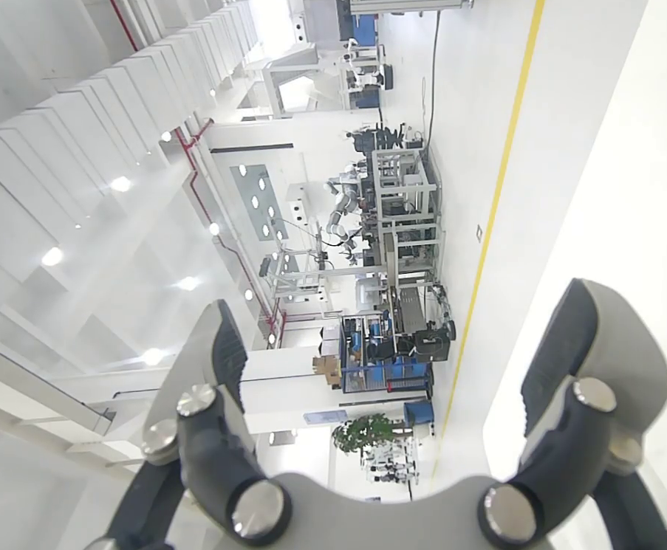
[request] What depth does the camera see the spot at pixel (559, 239) at (m)?
[reply] 0.37 m
[request] At what distance from the camera does the spot at pixel (255, 386) appear (m)?
[reply] 6.48 m
[request] Depth to the spot at pixel (181, 27), please. Give it in m.
[reply] 9.13 m
[request] How far back is the spot at pixel (272, 42) relative to the spot at pixel (252, 390), as seen by the camera (m)?
[reply] 3.44 m
